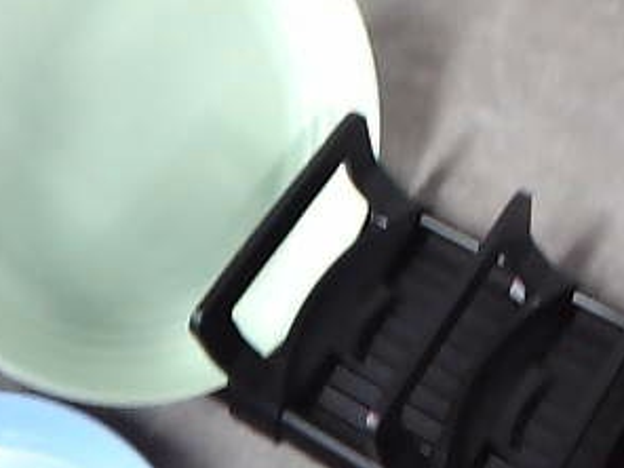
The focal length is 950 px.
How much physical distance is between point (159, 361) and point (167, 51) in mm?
116

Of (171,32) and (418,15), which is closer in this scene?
(171,32)

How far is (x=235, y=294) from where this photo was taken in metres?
0.334

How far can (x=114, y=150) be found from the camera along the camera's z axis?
1.177 feet

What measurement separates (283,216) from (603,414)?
13.8cm

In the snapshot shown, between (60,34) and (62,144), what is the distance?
3.7cm

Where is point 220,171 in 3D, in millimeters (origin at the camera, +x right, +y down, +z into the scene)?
(-36, -25, 385)

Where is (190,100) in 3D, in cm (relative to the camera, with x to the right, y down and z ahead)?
(-4.6, -5.1, 37.5)

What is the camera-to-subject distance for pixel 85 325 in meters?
0.346

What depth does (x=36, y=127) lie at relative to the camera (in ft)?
1.112

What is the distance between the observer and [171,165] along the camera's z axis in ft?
1.223

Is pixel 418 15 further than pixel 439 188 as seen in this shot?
Yes

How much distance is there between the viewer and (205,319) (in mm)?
324

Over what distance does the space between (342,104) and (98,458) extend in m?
0.170

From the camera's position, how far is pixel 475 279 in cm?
32.1

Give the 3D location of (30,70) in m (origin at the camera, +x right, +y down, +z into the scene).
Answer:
(-0.095, -0.055, 0.336)

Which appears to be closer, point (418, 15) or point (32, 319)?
point (32, 319)

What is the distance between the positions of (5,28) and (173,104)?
68mm

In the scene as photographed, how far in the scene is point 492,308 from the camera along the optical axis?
1.255ft

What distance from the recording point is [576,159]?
1.385 ft

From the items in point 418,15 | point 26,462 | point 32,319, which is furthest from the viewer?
point 418,15

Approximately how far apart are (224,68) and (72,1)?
6.4 cm

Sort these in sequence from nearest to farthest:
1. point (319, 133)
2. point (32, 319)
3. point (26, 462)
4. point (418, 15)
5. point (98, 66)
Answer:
point (32, 319)
point (98, 66)
point (26, 462)
point (319, 133)
point (418, 15)
